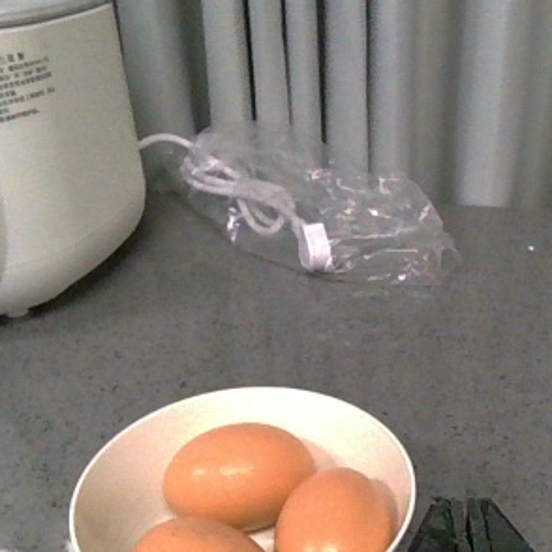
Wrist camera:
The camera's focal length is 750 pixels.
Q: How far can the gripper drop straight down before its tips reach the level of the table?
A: 0.152 m
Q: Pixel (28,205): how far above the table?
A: 0.079 m
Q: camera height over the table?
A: 0.223 m
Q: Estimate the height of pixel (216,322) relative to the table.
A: 0.000 m
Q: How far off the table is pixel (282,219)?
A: 0.029 m
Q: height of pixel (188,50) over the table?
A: 0.119 m
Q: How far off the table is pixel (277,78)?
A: 0.101 m
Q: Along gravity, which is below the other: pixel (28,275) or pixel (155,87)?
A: pixel (28,275)
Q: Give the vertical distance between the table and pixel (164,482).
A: 0.028 m
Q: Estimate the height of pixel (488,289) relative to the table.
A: 0.000 m
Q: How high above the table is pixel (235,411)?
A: 0.042 m
